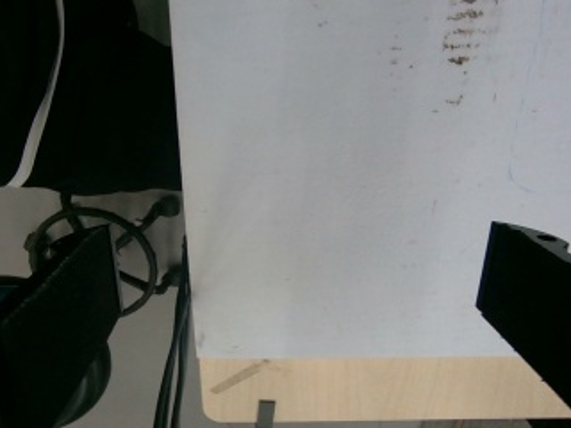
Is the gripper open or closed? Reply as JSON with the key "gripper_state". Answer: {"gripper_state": "open"}
Q: distance between the bare sheet at <343, 179> and point <525, 329> (cm)? Answer: 28.2 centimetres
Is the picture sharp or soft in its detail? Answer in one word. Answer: Soft
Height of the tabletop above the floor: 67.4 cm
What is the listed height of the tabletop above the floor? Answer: 67.4 cm
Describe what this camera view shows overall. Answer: The view looks down on a pale wooden tabletop mostly covered by a white sheet with some brown marks near the top. Black gripper parts show at the left and right edges. Beyond the table on the left are dark cables, a ring-shaped object and something black with a white stripe.
How much distance separates the camera from the bare sheet at <343, 179> (cm)? Answer: 36.5 centimetres
